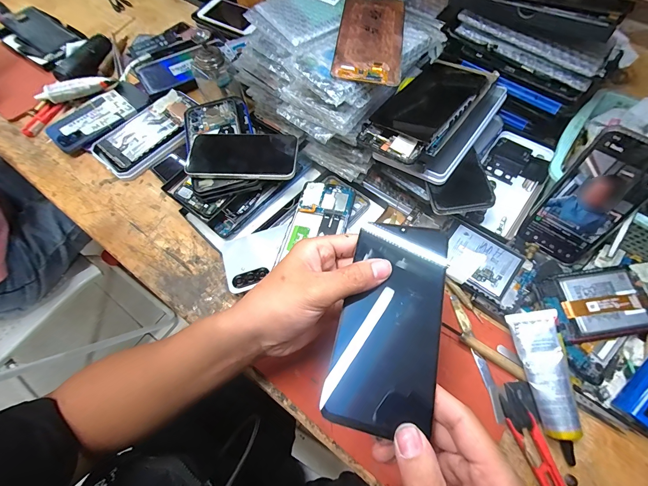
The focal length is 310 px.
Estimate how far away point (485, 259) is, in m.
0.367
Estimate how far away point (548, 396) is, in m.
0.298
